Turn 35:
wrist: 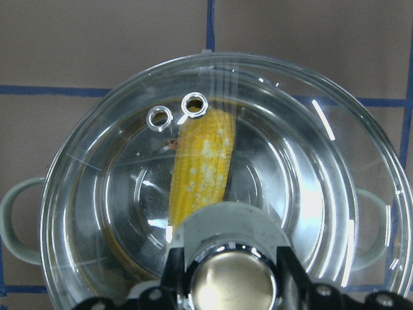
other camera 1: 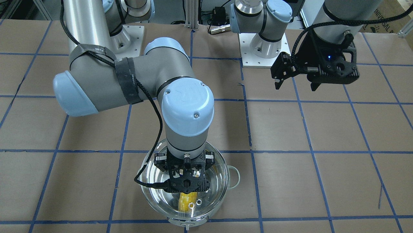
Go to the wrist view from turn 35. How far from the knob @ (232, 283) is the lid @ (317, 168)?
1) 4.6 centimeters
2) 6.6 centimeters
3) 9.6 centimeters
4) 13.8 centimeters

4) 13.8 centimeters

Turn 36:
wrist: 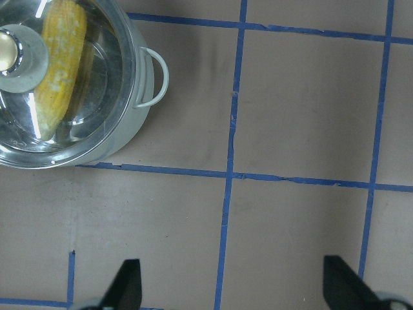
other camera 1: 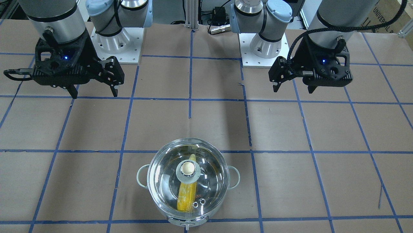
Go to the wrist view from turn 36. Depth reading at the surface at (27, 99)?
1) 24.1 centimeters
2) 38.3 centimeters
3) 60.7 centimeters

2) 38.3 centimeters

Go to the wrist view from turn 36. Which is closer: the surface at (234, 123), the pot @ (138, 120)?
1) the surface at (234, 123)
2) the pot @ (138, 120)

2) the pot @ (138, 120)

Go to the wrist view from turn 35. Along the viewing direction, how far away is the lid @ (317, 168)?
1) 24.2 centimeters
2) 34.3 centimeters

1) 24.2 centimeters

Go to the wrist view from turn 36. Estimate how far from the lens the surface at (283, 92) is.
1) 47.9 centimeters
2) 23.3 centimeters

1) 47.9 centimeters

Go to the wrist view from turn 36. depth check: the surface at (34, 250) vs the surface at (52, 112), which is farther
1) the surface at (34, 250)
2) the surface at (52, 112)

1) the surface at (34, 250)

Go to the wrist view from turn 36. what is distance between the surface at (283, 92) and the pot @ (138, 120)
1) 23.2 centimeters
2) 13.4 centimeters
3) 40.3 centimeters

1) 23.2 centimeters

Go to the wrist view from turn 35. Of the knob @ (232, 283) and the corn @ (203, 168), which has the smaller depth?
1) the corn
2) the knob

2) the knob

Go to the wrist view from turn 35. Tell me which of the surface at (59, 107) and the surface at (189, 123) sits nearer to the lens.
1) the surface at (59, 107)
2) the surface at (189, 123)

2) the surface at (189, 123)

